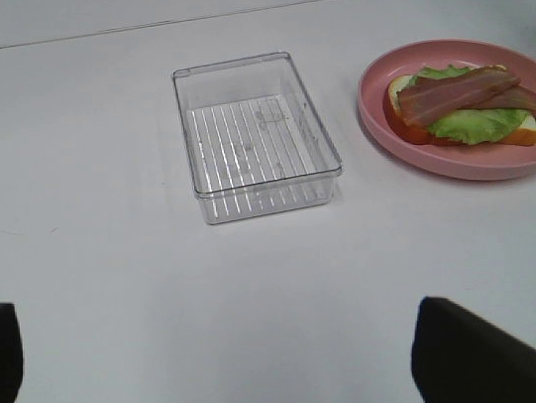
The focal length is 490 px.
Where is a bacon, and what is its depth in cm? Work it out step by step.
Location: (429, 100)
Opposite edges: (401, 113), (502, 68)
Apparent size = √((502 − 401)² + (113 − 68)²) = 111 px
Actual size ≈ 11.9 cm
Distance = focal length × actual size / apparent size = 490 × 11.9 / 111 = 52.5 cm
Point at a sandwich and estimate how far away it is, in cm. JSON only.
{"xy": [453, 105], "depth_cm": 49.0}
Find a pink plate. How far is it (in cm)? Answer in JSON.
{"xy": [483, 162], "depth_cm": 47.5}
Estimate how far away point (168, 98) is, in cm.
58.9
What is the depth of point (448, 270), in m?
0.410
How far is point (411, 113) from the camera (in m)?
0.495
